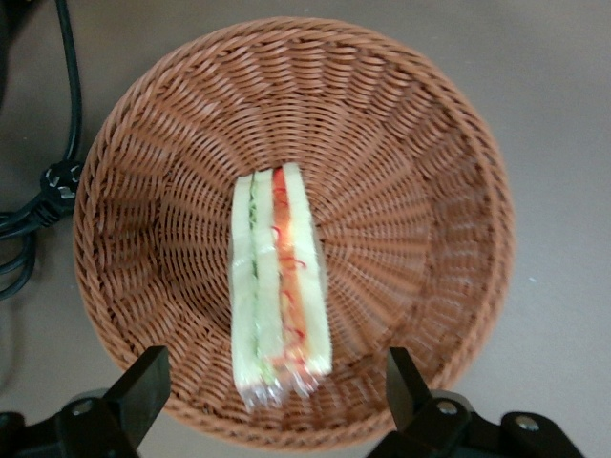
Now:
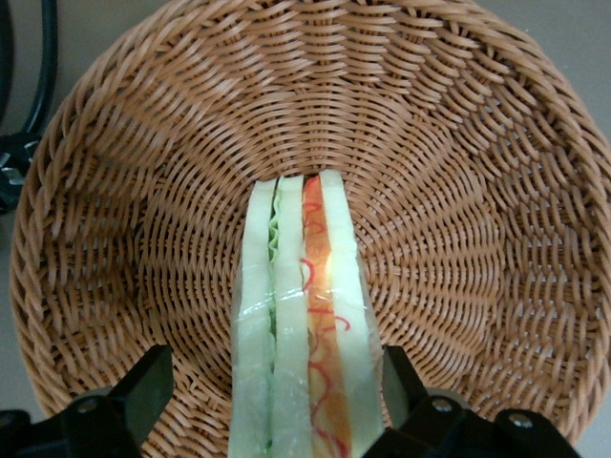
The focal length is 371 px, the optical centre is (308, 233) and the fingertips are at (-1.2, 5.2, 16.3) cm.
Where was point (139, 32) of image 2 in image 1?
[144, 82]
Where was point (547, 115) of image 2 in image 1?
[440, 106]
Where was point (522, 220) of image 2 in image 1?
[441, 186]
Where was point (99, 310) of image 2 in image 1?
[136, 282]
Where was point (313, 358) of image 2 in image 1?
[282, 287]
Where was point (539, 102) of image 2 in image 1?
[433, 97]
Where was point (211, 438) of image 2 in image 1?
[227, 370]
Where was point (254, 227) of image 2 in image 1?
[238, 209]
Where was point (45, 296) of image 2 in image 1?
[99, 273]
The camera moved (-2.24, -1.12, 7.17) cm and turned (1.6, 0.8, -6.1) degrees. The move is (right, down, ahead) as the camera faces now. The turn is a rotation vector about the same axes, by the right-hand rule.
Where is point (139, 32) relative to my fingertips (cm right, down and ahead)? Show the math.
In image 1: (144, 82)
Lens distortion: small
Without the rotation = (144, 82) rotated by (-1.6, -0.8, 6.1) degrees = (156, 76)
Parallax in y = 76 − 32 = 44 px
Pixels from centre = 76 − 233 = -157 px
Depth = (focal length × move down − pixels from centre × move ahead) ÷ parallax = (371 × (-1.12) − (-157) × 7.17) ÷ 44 = (-415.52 − (-1125.69)) ÷ 44 = 710.17 ÷ 44 = 16.1 cm
Right of the camera = (x − centre x) × depth ÷ focal length = (139 − 308) × 16.1 ÷ 371 = -7.3 cm
Down from the camera = (y − centre y) × depth ÷ focal length = (32 − 233) × 16.1 ÷ 371 = -8.7 cm
Offset = (right, down, depth) − fingertips = (-7.3, -8.7, 16.1) − (-1.2, 5.2, 16.3) = (-6.1, -13.9, -0.2) cm
Is that point where the fingertips would close? no
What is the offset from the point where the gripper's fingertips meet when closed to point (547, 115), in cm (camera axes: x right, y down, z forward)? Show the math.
In image 1: (440, 106)
Lens distortion: small
Without the rotation = (440, 106) rotated by (-1.6, -0.8, 6.1) degrees = (445, 132)
Parallax in x = 445 − 547 = -102 px
Pixels from centre = 445 − 308 = 137 px
Depth = (focal length × move right − pixels from centre × move ahead) ÷ parallax = (371 × (-2.24) − 137 × 7.17) ÷ (-102) = (-831.04 − 982.29) ÷ (-102) = -1813.33 ÷ (-102) = 17.8 cm
Right of the camera = (x − centre x) × depth ÷ focal length = (547 − 308) × 17.8 ÷ 371 = 11.5 cm
Down from the camera = (y − centre y) × depth ÷ focal length = (115 − 233) × 17.8 ÷ 371 = -5.7 cm
Offset = (right, down, depth) − fingertips = (11.5, -5.7, 17.8) − (-1.2, 5.2, 16.3) = (12.7, -10.9, 1.5) cm
Is that point where the fingertips would close? no
